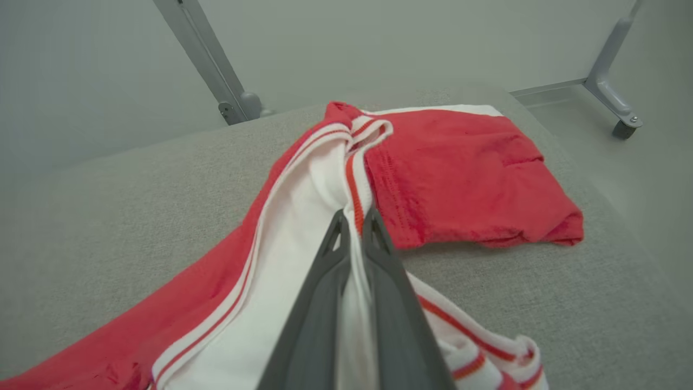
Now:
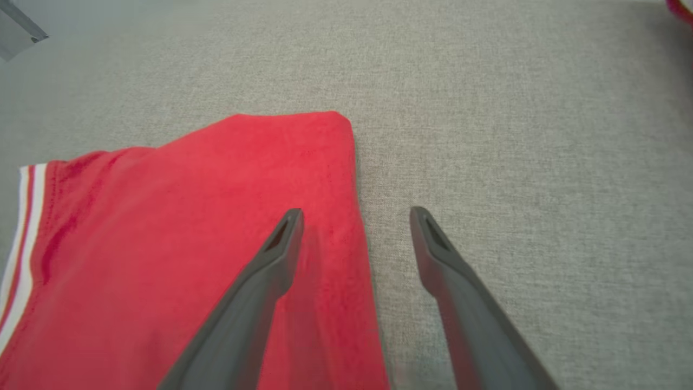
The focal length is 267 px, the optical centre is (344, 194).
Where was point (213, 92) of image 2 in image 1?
[55, 278]
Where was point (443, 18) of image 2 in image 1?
[228, 182]
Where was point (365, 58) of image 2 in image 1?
[168, 229]
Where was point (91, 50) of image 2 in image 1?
out of view
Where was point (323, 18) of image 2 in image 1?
[146, 192]
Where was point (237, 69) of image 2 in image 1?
[75, 252]
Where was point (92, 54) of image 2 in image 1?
out of view
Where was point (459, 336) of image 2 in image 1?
on the gripper
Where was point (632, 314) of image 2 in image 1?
out of view
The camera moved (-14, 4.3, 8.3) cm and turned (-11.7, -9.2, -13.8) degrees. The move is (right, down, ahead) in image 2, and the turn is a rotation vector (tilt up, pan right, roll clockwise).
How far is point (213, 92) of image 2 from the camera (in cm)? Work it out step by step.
In image 1: (55, 278)
Lens distortion: too large to triangulate
Depth by eye ≈ 21.1 cm
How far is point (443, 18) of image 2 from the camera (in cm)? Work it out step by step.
In image 1: (228, 182)
Lens distortion: small
With the camera's turn undone = (228, 182) rotated by (11.7, 9.2, 13.8) degrees = (285, 106)
Disparity in x = 285 - 443 = -158 px
Pixels from centre = 285 - 344 = -59 px
Depth = (focal length * move right - pixels from centre * move ahead) / disparity = (267 * (-14) - (-59) * 8.3) / (-158) = (-3738 - (-489.7)) / (-158) = -3248.3 / (-158) = 20.6 cm
